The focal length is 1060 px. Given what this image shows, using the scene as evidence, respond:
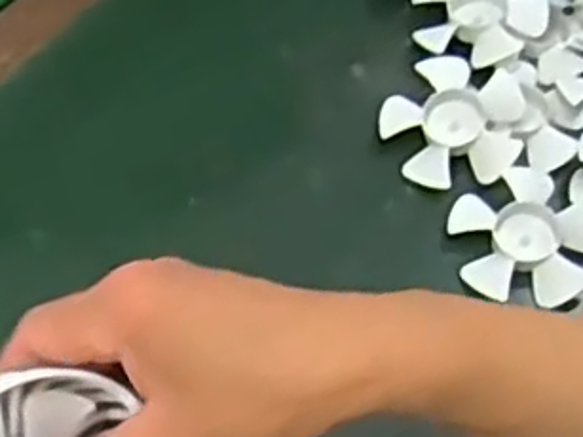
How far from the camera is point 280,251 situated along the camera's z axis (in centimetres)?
51.3

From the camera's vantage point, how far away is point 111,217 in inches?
20.08

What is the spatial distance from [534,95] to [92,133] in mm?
225

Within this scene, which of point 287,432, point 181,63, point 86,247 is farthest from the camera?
point 181,63

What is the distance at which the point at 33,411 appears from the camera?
366 millimetres

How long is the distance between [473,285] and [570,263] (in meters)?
0.047

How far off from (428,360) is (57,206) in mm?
239

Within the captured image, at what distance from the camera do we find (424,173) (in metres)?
0.524

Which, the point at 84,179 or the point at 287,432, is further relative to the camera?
the point at 84,179

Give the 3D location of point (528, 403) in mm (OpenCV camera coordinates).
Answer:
(77, 60, 339)

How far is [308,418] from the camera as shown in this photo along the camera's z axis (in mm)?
332

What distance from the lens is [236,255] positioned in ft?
1.671

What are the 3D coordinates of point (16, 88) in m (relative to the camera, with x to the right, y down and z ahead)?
(-0.138, -0.065, 0.543)

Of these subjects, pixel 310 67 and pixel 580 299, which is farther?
pixel 310 67

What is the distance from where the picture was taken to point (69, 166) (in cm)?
51.9

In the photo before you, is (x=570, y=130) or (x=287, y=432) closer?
(x=287, y=432)

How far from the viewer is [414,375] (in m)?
0.329

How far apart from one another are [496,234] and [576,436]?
0.163 metres

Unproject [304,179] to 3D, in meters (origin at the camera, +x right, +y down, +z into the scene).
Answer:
(0.007, -0.019, 0.532)

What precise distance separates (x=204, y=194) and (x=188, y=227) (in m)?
0.020

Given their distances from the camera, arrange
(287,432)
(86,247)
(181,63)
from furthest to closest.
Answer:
(181,63), (86,247), (287,432)

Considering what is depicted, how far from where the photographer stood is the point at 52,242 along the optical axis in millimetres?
498

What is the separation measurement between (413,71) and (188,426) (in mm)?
274
